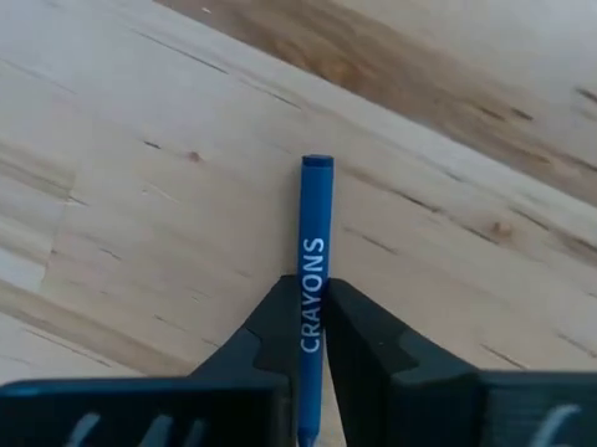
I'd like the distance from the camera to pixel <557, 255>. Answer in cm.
10.3 cm
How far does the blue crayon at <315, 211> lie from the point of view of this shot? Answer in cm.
9.5 cm
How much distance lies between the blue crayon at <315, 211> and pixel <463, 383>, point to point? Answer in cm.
5.8 cm
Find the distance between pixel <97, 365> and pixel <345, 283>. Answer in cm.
7.4 cm
